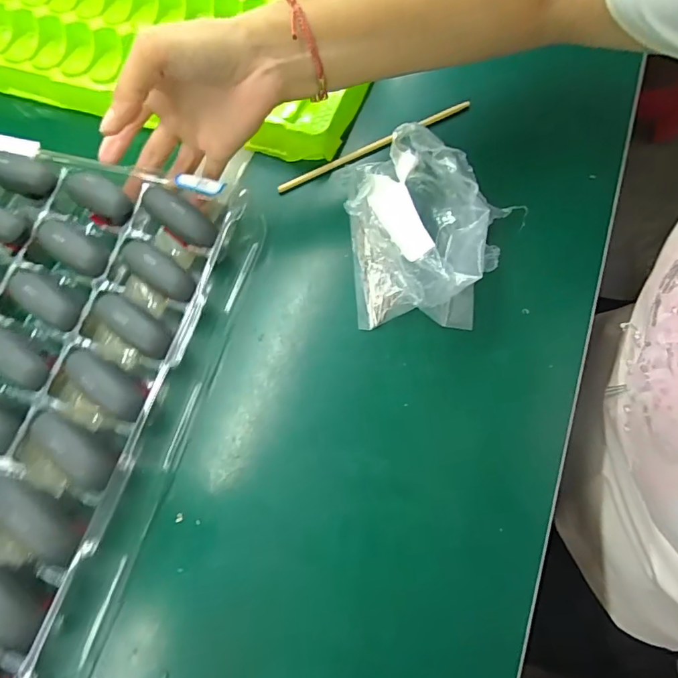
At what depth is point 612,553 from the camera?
1.254 feet

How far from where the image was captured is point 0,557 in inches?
10.83

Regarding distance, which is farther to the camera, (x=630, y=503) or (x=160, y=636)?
(x=630, y=503)

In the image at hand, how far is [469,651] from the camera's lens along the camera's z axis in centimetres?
28.0

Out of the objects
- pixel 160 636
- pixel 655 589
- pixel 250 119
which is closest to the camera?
pixel 160 636

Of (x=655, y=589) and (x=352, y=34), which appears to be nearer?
(x=352, y=34)

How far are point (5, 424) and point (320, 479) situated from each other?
0.668ft

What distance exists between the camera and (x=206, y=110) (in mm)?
322

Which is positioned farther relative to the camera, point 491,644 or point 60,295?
point 60,295

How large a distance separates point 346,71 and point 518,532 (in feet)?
1.05

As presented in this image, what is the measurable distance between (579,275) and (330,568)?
0.28m

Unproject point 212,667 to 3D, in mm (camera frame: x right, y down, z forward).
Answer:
(-73, 190, 272)

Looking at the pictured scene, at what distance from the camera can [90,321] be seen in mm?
332

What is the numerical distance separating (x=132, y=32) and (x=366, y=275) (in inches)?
13.29

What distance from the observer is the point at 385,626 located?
28.6 centimetres

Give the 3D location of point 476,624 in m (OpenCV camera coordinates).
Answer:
(0.083, 0.173, 0.285)

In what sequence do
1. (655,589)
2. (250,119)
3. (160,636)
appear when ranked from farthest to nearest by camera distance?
(655,589), (250,119), (160,636)

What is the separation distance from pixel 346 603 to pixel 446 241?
0.821ft

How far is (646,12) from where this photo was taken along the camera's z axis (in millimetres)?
267

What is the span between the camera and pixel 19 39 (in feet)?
1.53

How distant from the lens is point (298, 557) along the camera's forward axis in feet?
0.96

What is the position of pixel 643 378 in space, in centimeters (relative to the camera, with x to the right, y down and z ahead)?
(19.6, 2.6, 30.4)

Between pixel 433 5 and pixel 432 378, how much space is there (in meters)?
0.25
